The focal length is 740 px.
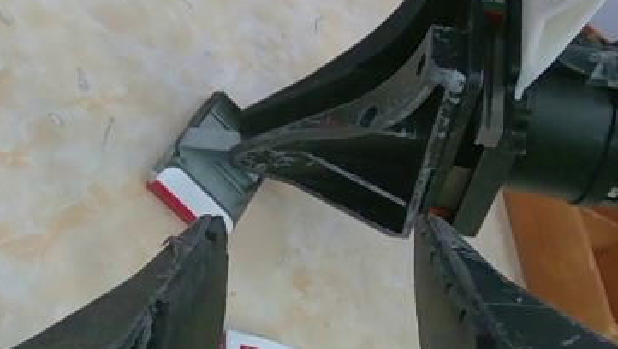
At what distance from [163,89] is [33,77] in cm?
6.3

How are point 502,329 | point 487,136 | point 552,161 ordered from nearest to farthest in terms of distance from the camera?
point 502,329, point 487,136, point 552,161

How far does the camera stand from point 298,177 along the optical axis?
0.999ft

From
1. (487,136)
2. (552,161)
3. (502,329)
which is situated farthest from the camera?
(552,161)

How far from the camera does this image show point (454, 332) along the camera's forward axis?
0.102 metres

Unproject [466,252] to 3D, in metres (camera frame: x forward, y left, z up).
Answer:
(0.123, -0.026, -0.013)

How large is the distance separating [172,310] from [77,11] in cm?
25.7

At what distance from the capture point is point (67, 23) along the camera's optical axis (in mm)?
314

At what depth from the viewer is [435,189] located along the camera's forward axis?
0.262 m

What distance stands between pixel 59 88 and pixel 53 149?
3.0 centimetres

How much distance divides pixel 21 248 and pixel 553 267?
1.110 feet

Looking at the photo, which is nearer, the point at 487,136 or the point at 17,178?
the point at 487,136

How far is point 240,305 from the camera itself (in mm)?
310

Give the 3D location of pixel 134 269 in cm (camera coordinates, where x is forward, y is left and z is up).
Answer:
(28.2, 6.6, -3.6)

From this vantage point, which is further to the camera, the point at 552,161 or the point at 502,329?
the point at 552,161

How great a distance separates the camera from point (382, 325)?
0.367 metres

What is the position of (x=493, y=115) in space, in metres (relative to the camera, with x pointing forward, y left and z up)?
(0.221, -0.056, 0.018)

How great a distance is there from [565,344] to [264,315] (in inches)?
9.47

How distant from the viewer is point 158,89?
1.093ft

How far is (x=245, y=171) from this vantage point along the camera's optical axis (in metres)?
0.331

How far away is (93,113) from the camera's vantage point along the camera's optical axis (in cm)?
30.2

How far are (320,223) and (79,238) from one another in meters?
0.133
